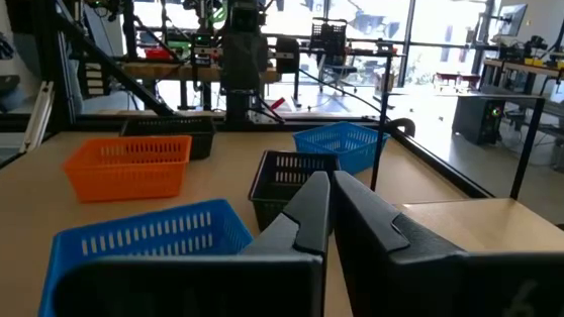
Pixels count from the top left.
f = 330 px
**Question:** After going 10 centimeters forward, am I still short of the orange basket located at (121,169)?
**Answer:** yes

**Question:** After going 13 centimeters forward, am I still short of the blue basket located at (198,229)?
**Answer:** yes

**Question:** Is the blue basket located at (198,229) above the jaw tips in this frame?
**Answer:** No.

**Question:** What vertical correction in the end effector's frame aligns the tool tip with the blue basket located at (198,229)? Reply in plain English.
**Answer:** The TCP, moving up or down in gripper coordinates to center on the blue basket located at (198,229), needs to go 17.4 centimeters down.

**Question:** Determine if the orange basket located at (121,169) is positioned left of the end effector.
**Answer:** yes

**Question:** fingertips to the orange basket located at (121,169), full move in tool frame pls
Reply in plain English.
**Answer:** The TCP reaches the orange basket located at (121,169) after a tool-frame translation of 25.5 centimeters left, 13.8 centimeters down and 29.3 centimeters forward.

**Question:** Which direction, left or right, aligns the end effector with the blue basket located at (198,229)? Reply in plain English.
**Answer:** Relative to the gripper, the blue basket located at (198,229) is on the left.

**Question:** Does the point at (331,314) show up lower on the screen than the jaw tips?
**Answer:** Yes.

